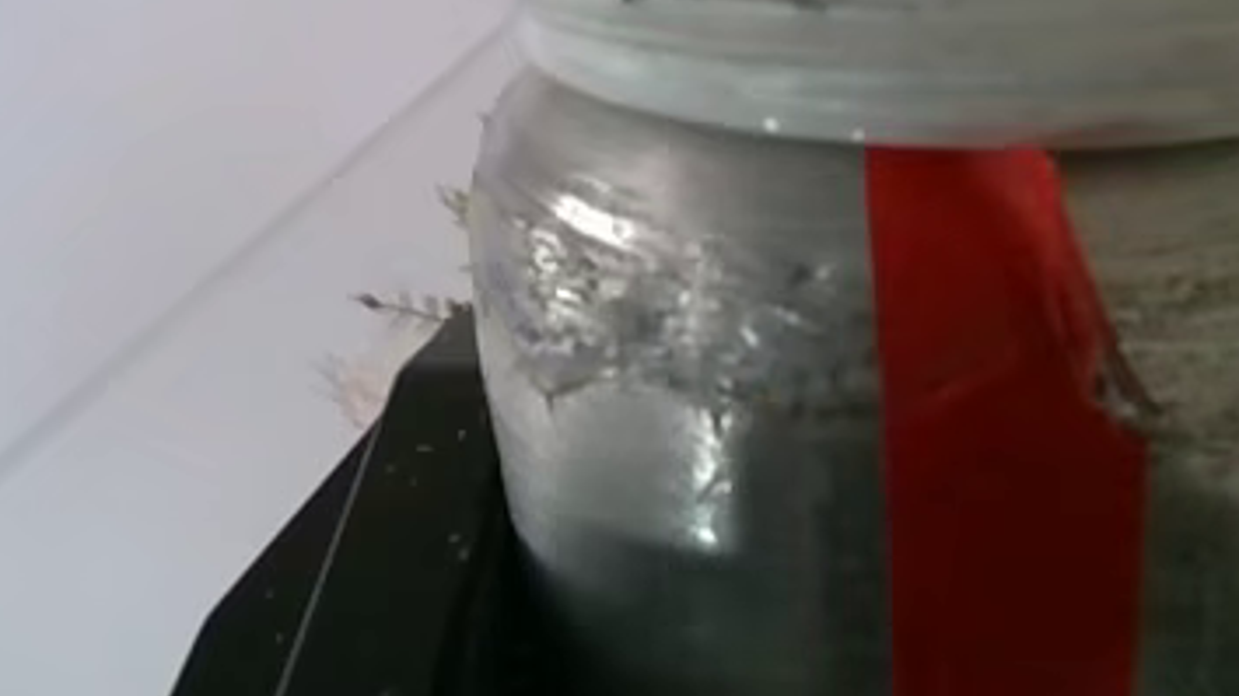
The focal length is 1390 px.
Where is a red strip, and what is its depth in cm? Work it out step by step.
Location: (1009, 477)
Edge pixels: (895, 614), (1136, 607)
Apparent size = sqrt((1136 - 895)^2 + (614 - 607)^2) = 241 px
Actual size ≈ 1.0 cm
Distance = focal length * actual size / apparent size = 1390 * 1.0 / 241 = 5.8 cm
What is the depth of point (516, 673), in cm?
6.8
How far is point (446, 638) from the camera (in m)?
0.061
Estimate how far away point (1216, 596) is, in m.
0.059
